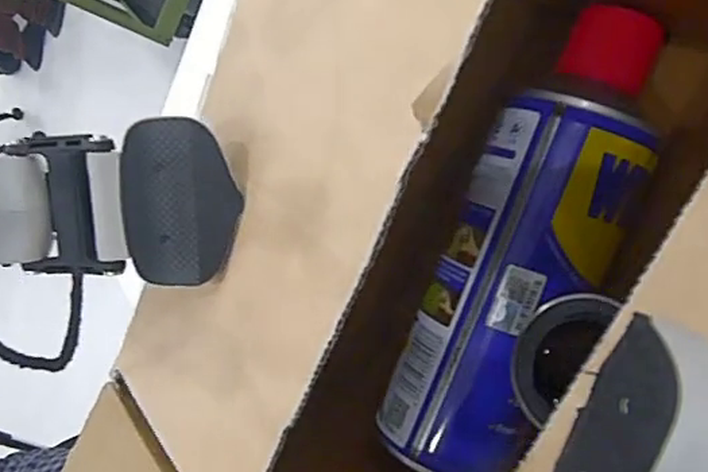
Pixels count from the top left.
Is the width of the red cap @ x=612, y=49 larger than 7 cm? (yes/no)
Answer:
no
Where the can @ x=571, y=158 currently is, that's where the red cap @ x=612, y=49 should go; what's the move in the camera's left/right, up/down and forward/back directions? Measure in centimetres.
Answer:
left 1.9 cm; down 4.2 cm; back 0.4 cm
